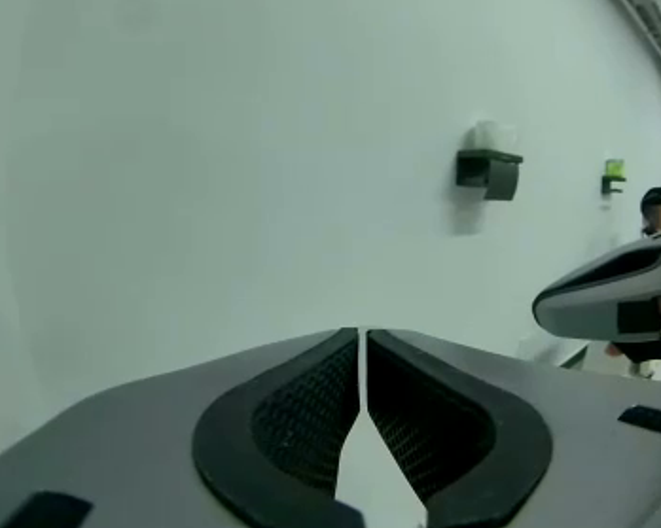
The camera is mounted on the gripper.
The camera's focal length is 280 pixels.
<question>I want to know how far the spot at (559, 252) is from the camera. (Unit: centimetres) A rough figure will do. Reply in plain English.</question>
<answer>The distance from the camera to the spot at (559, 252) is 103 cm.</answer>
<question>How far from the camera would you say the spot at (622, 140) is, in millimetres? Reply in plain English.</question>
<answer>Relative to the camera, the spot at (622, 140) sits at a depth of 1155 mm.</answer>
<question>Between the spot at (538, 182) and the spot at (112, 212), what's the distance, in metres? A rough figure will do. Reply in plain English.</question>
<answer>In the real scene, the spot at (538, 182) and the spot at (112, 212) are separated by 1.26 m, point to point.</answer>
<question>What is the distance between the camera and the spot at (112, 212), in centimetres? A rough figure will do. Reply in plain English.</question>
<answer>In this image, the depth of the spot at (112, 212) is roughly 47 cm.</answer>
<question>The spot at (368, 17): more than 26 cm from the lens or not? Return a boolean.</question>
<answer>true</answer>
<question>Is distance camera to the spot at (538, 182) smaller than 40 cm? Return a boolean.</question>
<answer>false</answer>
